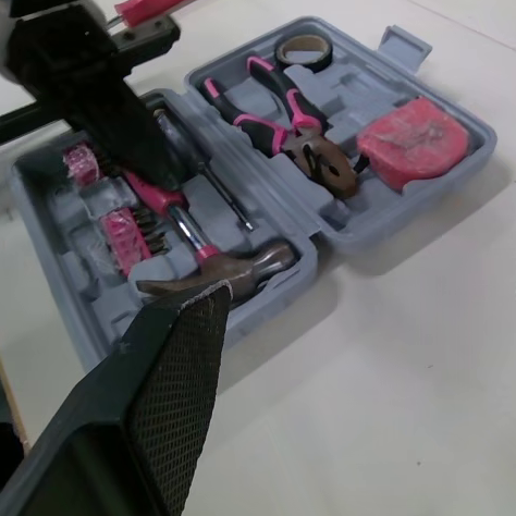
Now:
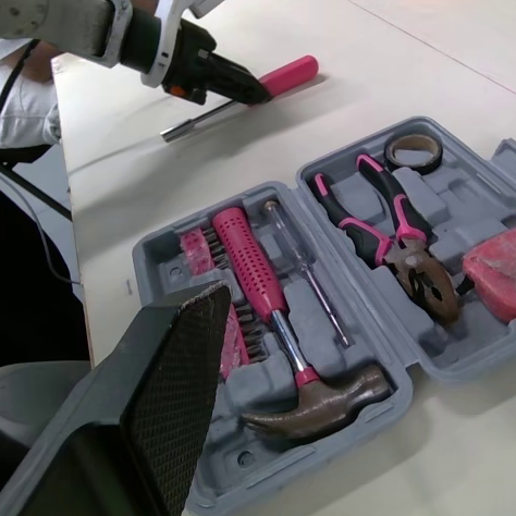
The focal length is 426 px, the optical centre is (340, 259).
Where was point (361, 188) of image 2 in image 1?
[256, 92]
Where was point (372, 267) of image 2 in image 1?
[270, 156]
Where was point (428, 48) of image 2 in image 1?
out of view
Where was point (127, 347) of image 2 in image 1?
on the gripper
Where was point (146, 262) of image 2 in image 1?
[25, 183]
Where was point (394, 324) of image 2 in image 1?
[295, 202]
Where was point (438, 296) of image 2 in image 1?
[335, 173]
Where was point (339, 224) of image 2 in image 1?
[233, 122]
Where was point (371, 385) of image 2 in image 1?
[277, 258]
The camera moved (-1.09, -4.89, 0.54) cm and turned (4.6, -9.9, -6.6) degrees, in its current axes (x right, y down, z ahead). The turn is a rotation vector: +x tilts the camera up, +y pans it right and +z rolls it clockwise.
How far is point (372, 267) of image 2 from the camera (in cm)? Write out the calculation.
Match in image 1: (270, 156)
Lens distortion: small
Corrected for the turn = (270, 156) rotated by (-4.6, 9.9, 6.6) degrees = (355, 190)
Shift in y = 190 - 267 = -77 px
Pixels from centre = 190 - 259 = -69 px
Depth = (focal length · move down - pixels from centre · move ahead) / shift = (426 · (-4.89) - (-69) · 0.54) / (-77) = (-2083.14 - (-37.26)) / (-77) = -2045.88 / (-77) = 26.6 cm
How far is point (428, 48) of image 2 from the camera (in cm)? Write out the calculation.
Match in image 1: out of view, so can't triangulate
Depth ≈ 46.0 cm
